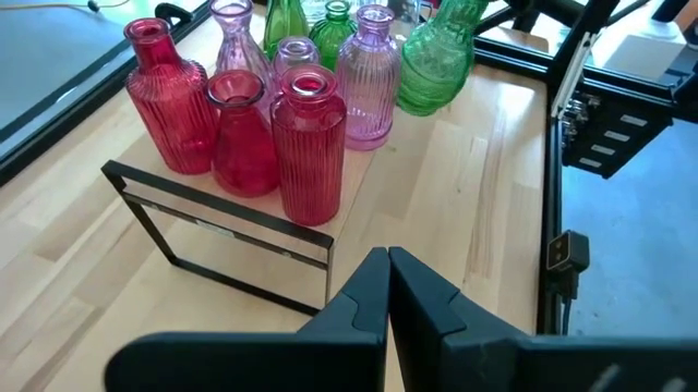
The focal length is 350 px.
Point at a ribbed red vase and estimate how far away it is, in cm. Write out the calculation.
Position in the image: (309, 109)
Endpoints: (275, 144), (344, 144)
Span in the image = 344 − 275 = 69 px
Physical span ≈ 4.8 cm
Distance = focal length × physical span / span in the image = 350 × 4.8 / 69 = 24.3 cm
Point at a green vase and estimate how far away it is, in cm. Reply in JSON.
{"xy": [331, 32], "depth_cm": 39.3}
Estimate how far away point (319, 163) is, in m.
0.253
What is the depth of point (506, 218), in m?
0.514
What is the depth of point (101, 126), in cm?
54.4
